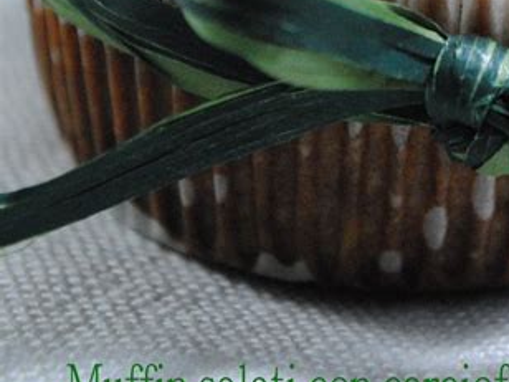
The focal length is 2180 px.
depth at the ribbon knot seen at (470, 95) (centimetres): 18
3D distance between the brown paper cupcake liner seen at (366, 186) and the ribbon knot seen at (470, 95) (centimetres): 2
